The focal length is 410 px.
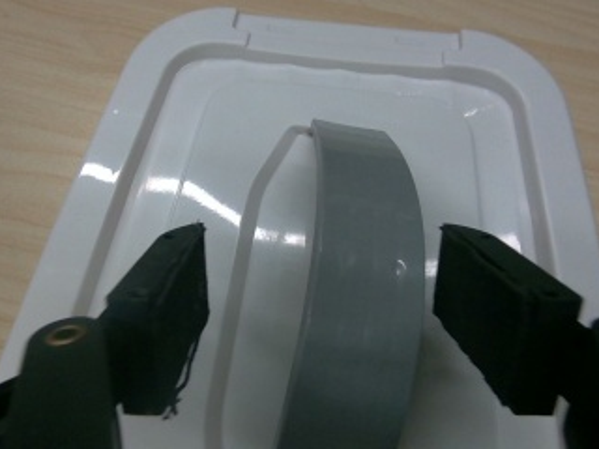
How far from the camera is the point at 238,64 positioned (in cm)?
16.7

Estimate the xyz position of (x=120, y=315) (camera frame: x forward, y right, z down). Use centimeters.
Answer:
(6.5, -2.9, 1.5)

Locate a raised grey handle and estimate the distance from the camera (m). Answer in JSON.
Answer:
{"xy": [360, 214], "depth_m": 0.095}

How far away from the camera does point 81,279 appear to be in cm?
12.7

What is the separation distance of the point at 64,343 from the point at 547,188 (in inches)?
5.99

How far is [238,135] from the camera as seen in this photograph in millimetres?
153

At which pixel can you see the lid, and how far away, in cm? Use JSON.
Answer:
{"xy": [175, 141], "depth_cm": 15.3}

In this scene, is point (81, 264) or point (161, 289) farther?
point (81, 264)

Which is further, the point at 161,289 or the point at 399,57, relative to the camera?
the point at 399,57

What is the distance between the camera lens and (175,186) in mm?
144

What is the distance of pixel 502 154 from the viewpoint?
0.156 metres

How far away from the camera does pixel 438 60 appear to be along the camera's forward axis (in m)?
0.167

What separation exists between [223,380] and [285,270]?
0.037 meters

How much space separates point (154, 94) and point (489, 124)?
0.132 metres

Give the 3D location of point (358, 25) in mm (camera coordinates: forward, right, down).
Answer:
(185, 27, -91)

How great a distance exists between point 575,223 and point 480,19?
10.6 centimetres

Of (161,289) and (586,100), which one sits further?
(586,100)

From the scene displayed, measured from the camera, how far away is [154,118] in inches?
6.18

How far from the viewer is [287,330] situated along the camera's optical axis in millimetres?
122
